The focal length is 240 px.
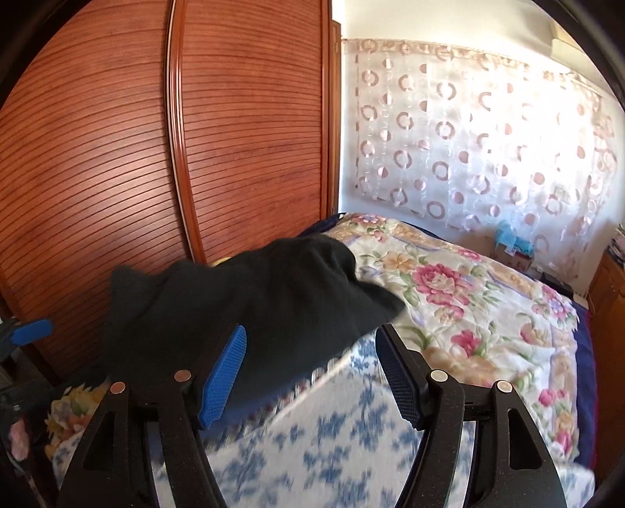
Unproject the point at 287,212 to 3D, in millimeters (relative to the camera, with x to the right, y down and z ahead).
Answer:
(-101, -261, 1092)

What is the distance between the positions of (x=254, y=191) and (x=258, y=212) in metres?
0.096

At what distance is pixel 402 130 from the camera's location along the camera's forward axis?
1.369 meters

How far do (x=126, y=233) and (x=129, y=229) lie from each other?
0.049 feet

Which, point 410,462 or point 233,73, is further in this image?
point 233,73

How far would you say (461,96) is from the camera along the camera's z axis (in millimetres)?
999

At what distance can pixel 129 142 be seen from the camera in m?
0.496

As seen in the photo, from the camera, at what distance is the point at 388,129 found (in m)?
1.423

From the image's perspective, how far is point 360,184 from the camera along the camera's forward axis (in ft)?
5.825

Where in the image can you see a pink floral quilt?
(461, 297)

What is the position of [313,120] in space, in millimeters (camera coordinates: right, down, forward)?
(19, -705, 999)

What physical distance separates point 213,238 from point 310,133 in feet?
2.167

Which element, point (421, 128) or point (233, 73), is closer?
point (233, 73)

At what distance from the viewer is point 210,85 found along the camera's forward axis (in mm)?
557

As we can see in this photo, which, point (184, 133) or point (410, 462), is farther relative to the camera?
point (184, 133)

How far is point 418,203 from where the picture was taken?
157.1 centimetres

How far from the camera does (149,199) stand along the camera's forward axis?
630 millimetres

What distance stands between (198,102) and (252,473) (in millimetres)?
872
